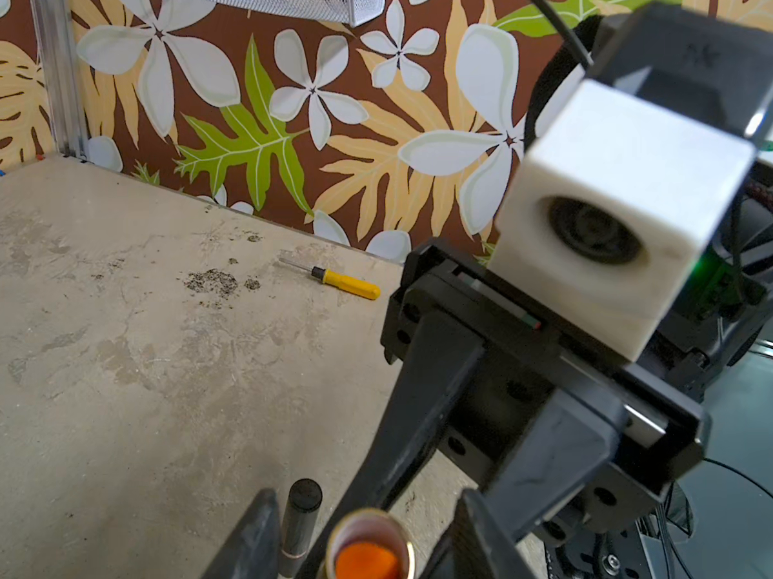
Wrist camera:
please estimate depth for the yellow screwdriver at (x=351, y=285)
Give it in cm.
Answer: 54.3
